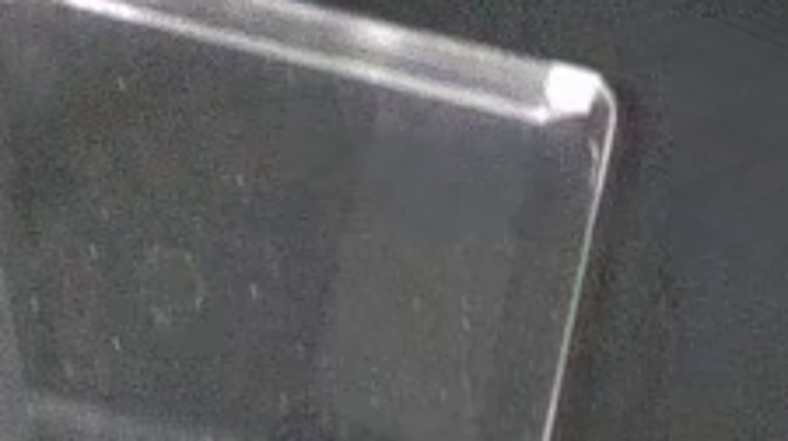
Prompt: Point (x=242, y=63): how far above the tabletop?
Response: Roughly 0.0 centimetres

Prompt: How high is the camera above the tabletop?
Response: Roughly 30.4 centimetres

